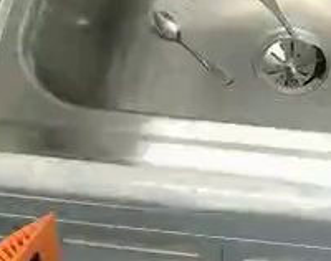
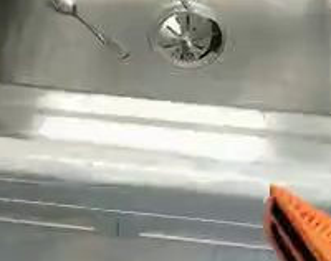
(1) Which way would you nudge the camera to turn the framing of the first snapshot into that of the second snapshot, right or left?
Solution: Right.
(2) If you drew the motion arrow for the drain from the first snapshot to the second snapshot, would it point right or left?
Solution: Left.
